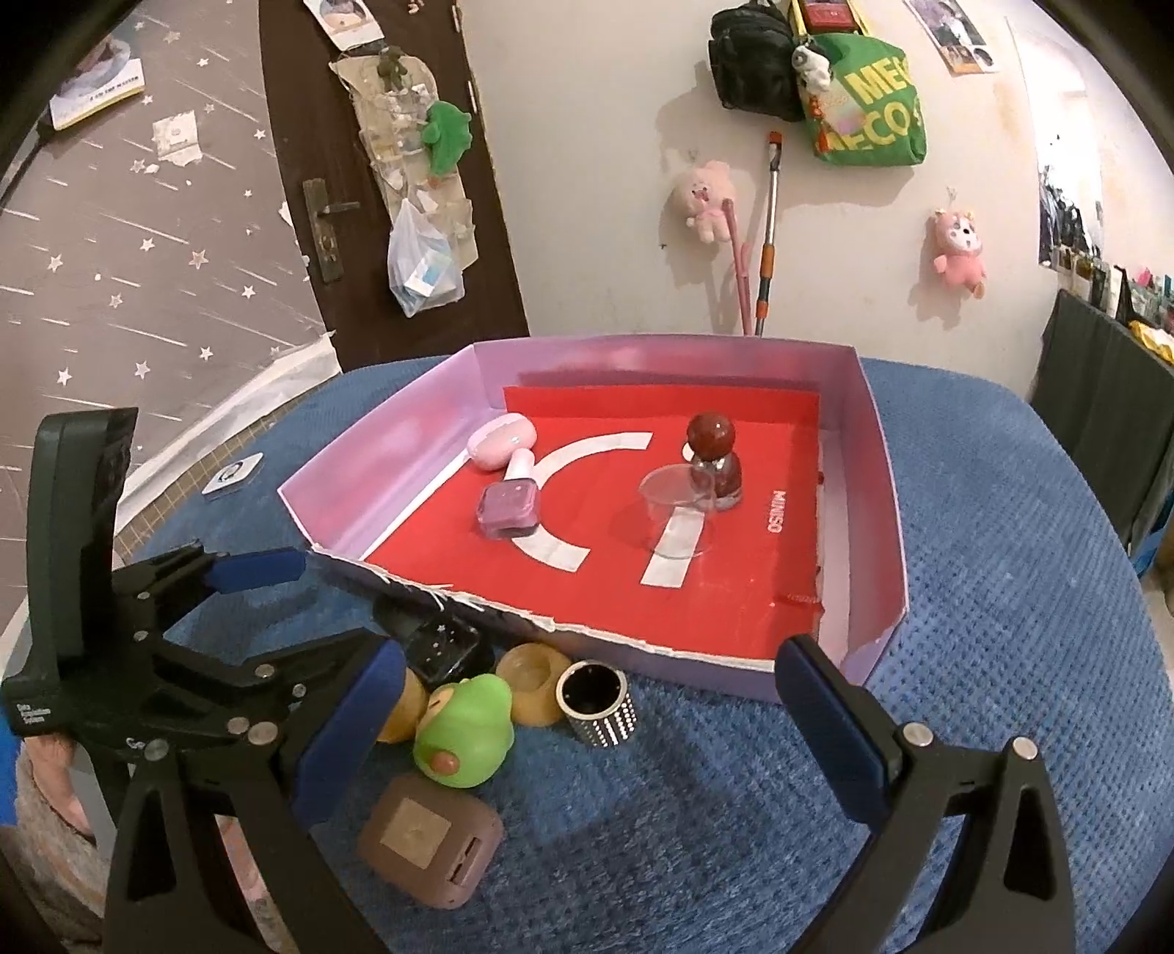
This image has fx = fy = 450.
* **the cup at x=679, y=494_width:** 38 millimeters
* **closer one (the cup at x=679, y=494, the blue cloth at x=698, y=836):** the blue cloth
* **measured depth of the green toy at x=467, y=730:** 135 millimeters
